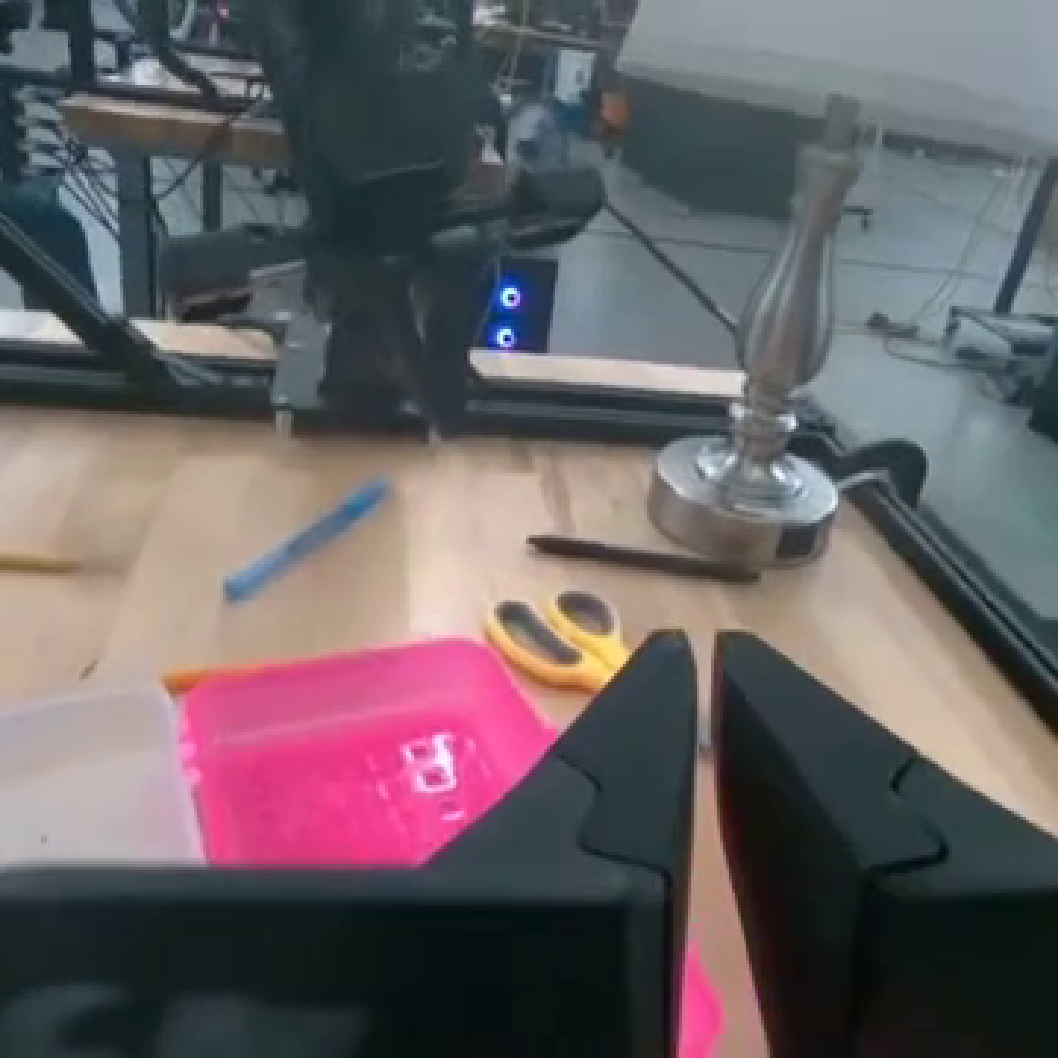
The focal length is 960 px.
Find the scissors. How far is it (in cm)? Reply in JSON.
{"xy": [562, 636], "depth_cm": 49.7}
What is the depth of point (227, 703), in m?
0.389
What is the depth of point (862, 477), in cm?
72.2
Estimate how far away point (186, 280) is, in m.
0.349
